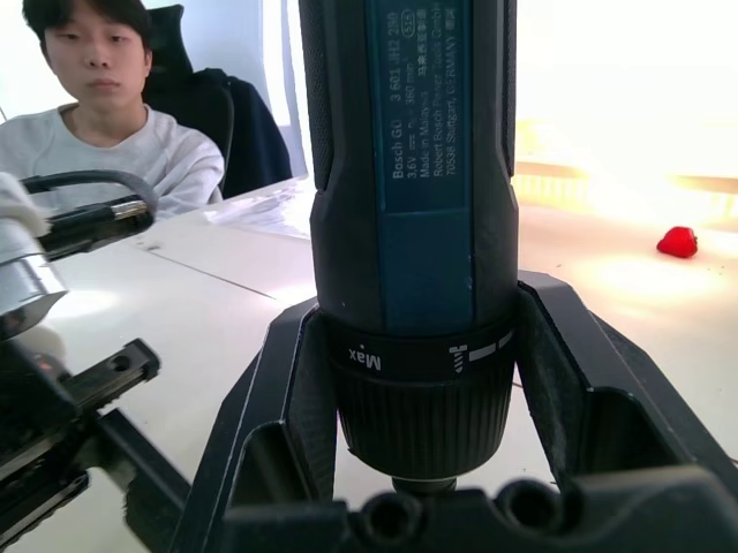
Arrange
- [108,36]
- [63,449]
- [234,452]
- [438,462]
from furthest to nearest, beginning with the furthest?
1. [108,36]
2. [63,449]
3. [438,462]
4. [234,452]

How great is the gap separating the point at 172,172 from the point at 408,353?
91.2 cm

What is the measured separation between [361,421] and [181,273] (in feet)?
1.63

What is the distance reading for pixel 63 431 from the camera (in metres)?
0.11

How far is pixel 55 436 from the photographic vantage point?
109 mm

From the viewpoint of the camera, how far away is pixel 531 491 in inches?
2.10

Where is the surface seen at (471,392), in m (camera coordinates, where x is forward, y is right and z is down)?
(0.079, 0.018, 0.021)

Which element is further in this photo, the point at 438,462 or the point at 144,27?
the point at 144,27

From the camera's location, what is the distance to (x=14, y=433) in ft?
0.34

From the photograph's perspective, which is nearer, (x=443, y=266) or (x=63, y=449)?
(x=443, y=266)

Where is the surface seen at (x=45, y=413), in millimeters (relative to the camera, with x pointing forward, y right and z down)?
(103, -76, 32)

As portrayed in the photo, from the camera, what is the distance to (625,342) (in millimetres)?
65

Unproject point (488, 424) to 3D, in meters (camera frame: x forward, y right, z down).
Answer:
(0.086, 0.023, 0.029)

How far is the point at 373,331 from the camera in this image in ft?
0.25

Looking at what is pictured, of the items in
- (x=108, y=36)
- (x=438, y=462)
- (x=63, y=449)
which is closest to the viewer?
(x=438, y=462)

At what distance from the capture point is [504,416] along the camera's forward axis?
9.1cm

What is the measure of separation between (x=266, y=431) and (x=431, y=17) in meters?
0.06

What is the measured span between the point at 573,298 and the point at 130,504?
0.13 meters

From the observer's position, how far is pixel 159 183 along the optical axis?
86.5 centimetres

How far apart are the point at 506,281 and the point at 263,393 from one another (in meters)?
0.04

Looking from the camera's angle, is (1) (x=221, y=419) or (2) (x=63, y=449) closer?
(1) (x=221, y=419)

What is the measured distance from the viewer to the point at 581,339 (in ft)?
0.21
